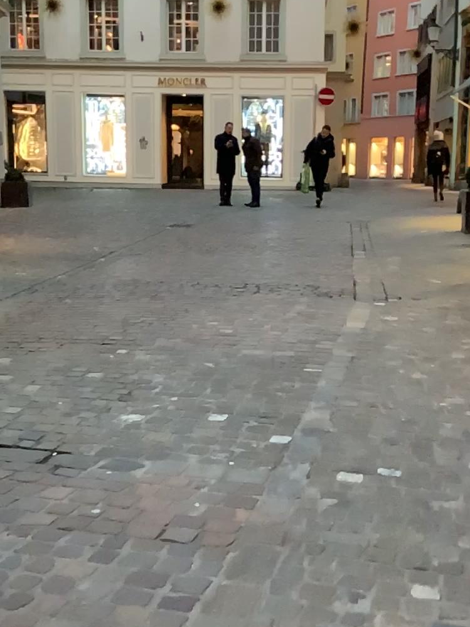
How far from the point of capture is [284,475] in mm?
3662

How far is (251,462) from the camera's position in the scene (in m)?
3.80

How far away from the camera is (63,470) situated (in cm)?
362

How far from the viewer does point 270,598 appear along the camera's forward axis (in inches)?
107

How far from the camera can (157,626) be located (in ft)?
8.31

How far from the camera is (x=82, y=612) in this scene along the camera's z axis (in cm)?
259
